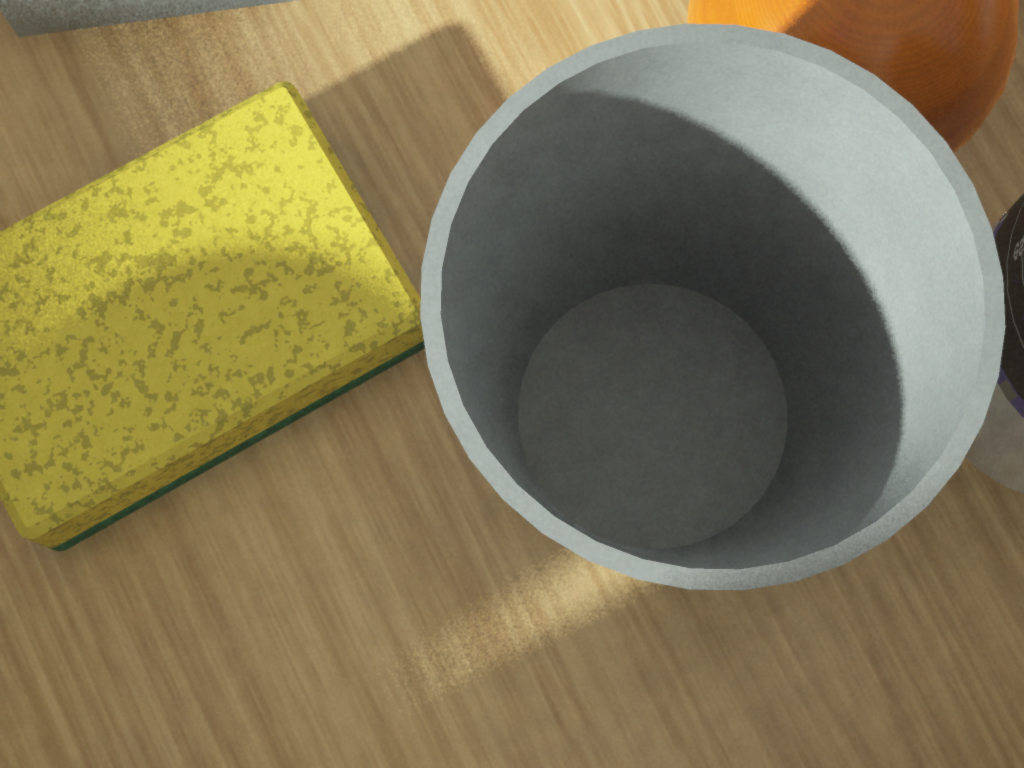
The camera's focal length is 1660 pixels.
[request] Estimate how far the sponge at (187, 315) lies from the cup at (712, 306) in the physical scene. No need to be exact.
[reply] About 4 inches
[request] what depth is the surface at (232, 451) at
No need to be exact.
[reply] About 13 inches
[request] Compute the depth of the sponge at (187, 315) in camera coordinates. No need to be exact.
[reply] About 13 inches
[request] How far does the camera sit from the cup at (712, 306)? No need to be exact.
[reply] About 13 inches
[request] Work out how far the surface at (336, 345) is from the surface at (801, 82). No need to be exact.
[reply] About 4 inches
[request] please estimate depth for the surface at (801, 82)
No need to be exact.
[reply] About 10 inches
